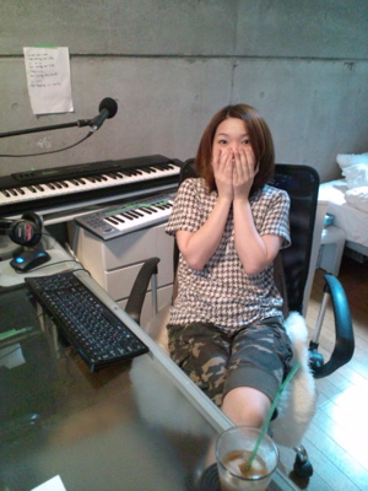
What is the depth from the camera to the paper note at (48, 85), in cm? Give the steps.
Opposite edges: (46, 47), (51, 114)
Physical size parallel to the image plane ~ 30.6 cm
Size in the image = sqrt((51 - 46)**2 + (114 - 47)**2) = 67 px
Focal length ~ 400 px
Depth = focal length * physical size / size in the image = 400 * 30.6 / 67 = 182.7 cm
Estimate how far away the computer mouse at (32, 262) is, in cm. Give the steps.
Opposite edges: (12, 267), (46, 251)
Physical size parallel to the image plane ~ 12.0 cm
Size in the image = sqrt((46 - 12)**2 + (267 - 251)**2) = 38 px
Depth = focal length * physical size / size in the image = 400 * 12.0 / 38 = 126.3 cm
